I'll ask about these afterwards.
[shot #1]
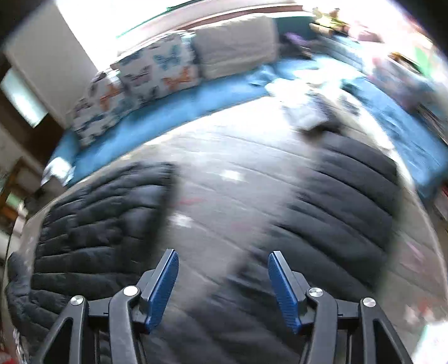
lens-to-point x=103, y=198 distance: 31.3 centimeters
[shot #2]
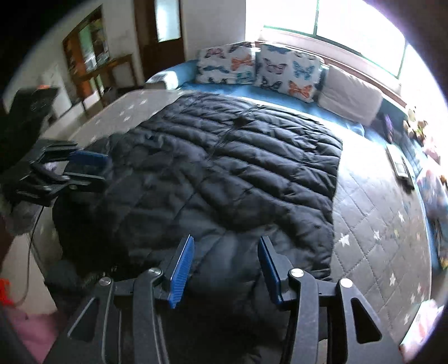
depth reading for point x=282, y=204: 20.1 centimeters
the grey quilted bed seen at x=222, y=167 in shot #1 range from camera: 30.4 centimeters
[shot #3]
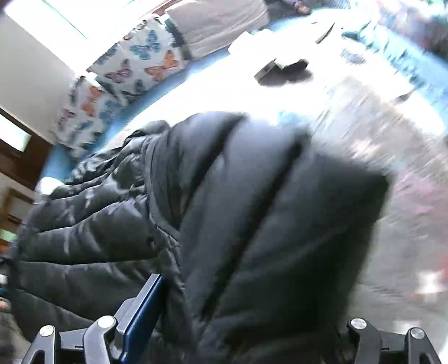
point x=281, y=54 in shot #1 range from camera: 124.6 centimeters
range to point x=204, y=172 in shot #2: 24.1 centimeters
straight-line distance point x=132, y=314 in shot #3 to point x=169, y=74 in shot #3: 144.7 centimeters
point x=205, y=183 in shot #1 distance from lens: 29.6 centimeters
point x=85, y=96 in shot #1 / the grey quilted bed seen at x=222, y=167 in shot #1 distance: 151.3 centimeters
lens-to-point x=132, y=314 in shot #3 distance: 7.3 centimeters
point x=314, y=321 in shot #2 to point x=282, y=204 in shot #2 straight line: 16.7 centimeters
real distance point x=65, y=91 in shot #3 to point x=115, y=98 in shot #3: 46.1 centimeters
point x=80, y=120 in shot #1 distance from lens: 117.8 centimeters
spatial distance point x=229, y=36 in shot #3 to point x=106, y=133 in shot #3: 99.9 centimeters
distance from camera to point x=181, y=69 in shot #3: 126.2 centimeters
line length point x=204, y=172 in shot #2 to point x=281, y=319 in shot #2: 20.6 centimeters
